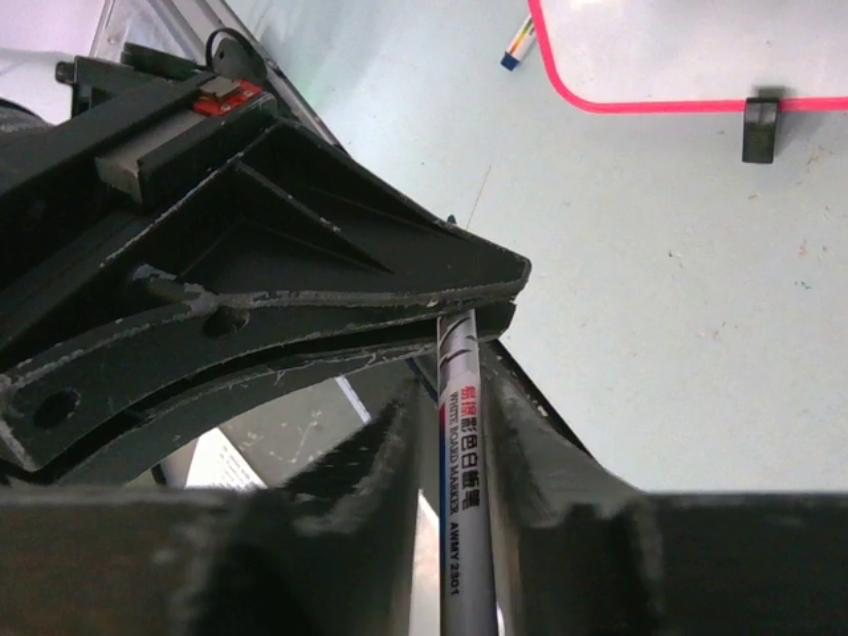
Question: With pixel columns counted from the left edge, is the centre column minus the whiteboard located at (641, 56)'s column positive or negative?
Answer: negative

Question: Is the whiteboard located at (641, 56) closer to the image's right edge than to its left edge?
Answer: yes

